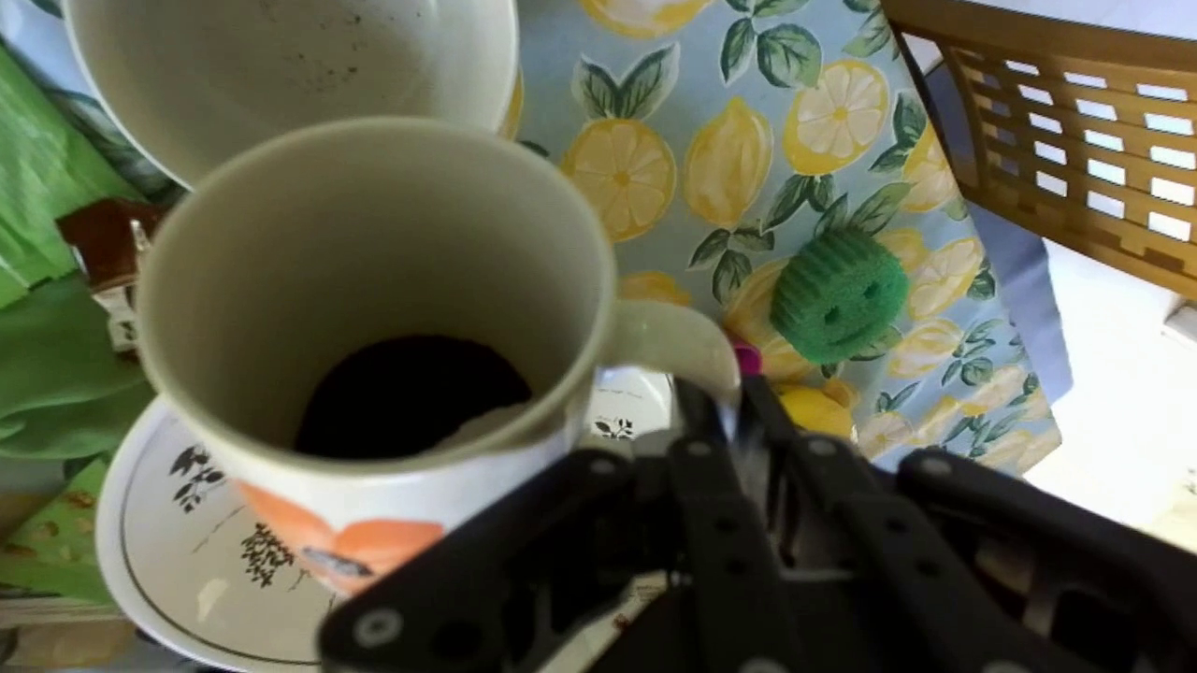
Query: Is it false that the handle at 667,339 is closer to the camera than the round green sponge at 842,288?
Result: no
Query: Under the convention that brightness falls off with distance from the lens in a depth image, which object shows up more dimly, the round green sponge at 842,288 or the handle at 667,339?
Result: the round green sponge
